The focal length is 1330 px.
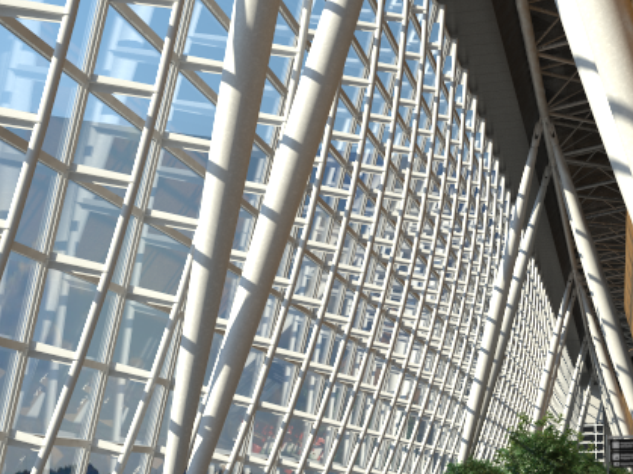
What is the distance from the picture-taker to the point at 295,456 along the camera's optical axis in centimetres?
3072

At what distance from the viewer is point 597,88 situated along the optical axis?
19371 millimetres

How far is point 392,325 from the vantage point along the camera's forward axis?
3898cm

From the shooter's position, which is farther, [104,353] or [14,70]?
[104,353]

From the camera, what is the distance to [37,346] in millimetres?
16088

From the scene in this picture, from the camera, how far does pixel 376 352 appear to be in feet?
122

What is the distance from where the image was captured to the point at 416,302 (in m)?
42.1

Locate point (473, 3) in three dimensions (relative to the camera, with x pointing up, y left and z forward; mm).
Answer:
(5909, -3993, 35956)

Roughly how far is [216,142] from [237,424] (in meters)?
9.80

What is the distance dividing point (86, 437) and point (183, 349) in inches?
90.6

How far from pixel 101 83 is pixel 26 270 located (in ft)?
8.12

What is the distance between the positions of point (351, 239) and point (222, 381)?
13313 mm

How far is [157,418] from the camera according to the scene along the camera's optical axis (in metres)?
21.2

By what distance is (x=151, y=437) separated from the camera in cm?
2114

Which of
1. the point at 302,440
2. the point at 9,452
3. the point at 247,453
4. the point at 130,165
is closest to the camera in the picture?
the point at 9,452

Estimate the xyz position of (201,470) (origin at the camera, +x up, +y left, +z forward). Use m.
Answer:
(-3.29, 1.62, 18.58)

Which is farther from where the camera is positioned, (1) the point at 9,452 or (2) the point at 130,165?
(2) the point at 130,165

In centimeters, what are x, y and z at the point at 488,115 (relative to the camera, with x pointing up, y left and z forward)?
(395, -569, 4601)

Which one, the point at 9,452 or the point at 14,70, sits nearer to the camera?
the point at 14,70

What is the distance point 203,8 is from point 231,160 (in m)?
3.79

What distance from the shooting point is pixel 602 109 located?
19.3 meters

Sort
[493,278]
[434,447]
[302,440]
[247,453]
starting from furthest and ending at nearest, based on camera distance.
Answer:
[493,278] > [434,447] > [302,440] > [247,453]

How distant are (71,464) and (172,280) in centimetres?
379
